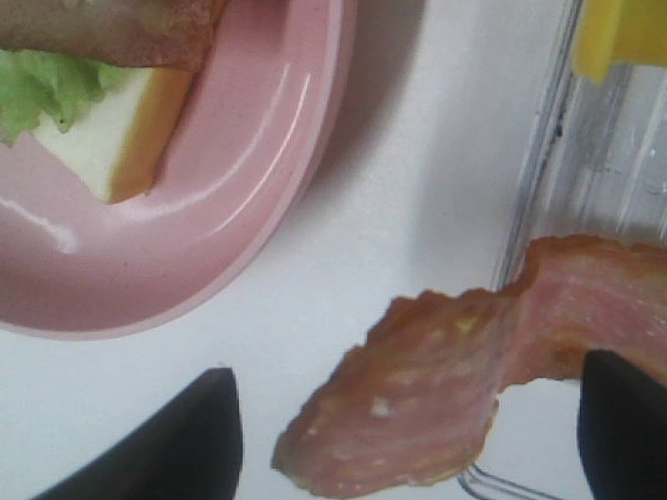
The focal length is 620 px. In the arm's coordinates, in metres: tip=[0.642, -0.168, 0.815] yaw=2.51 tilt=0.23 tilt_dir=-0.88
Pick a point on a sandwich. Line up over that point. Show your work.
Sandwich: pixel (106, 44)
Where the gripper would land: (400, 403)
Gap right in the picture ≈ -0.081 m
Gap up in the picture ≈ 0.066 m
Picture right, in the arm's axes = (cos(yaw), sin(yaw)) = (cos(2.51), sin(2.51)) = (-0.807, 0.590)
Picture up, in the arm's axes = (-sin(yaw), cos(yaw)) = (-0.590, -0.807)
Move = gap right * picture right + gap up * picture up = -0.081 * (-0.807, 0.590) + 0.066 * (-0.590, -0.807) = (0.026, -0.101) m
Target = tip + move = (0.642, -0.168) + (0.026, -0.101) = (0.668, -0.269) m
Distance to move = sqrt(0.026^2 + (-0.101)^2) = 0.104 m
Lined up to begin with (within 0.02 m)? 0.104 >= 0.02, so no
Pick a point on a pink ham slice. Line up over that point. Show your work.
Pink ham slice: pixel (115, 15)
Where the gripper would land: (400, 403)
Gap right in the picture ≈ -0.078 m
Gap up in the picture ≈ 0.072 m
Picture right, in the arm's axes = (cos(yaw), sin(yaw)) = (cos(2.51), sin(2.51)) = (-0.807, 0.590)
Picture up, in the arm's axes = (-sin(yaw), cos(yaw)) = (-0.590, -0.807)
Move = gap right * picture right + gap up * picture up = -0.078 * (-0.807, 0.590) + 0.072 * (-0.590, -0.807) = (0.020, -0.104) m
Target = tip + move = (0.642, -0.168) + (0.020, -0.104) = (0.662, -0.272) m
Distance to move = sqrt(0.020^2 + (-0.104)^2) = 0.106 m
Lined up to begin with (within 0.02 m)? 0.106 >= 0.02, so no
